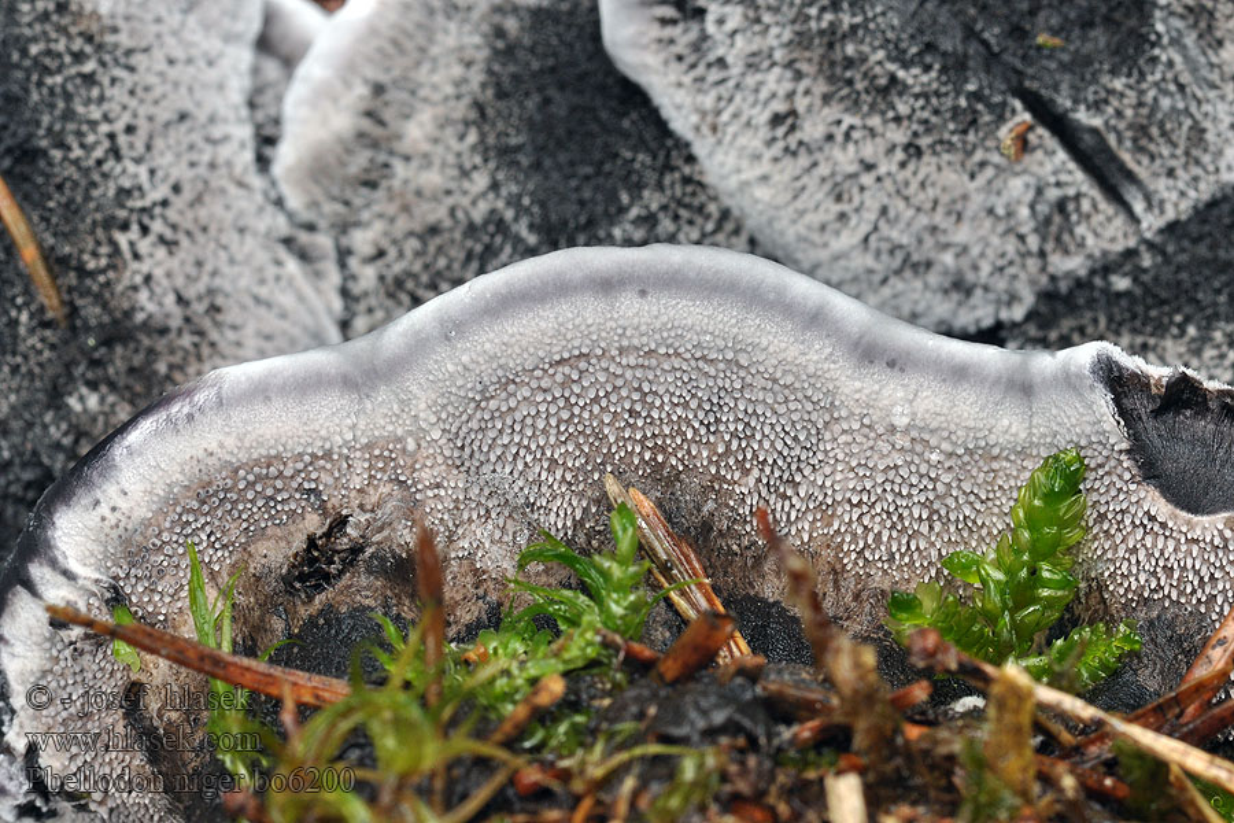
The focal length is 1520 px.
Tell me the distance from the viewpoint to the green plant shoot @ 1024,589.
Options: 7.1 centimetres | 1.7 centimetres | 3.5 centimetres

7.1 centimetres

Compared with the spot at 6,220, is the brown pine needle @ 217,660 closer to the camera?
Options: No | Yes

Yes

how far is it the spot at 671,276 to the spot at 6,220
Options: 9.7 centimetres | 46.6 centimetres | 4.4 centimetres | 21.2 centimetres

4.4 centimetres

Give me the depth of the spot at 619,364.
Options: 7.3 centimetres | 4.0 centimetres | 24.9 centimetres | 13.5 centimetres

7.3 centimetres

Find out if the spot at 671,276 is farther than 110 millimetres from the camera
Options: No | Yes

No

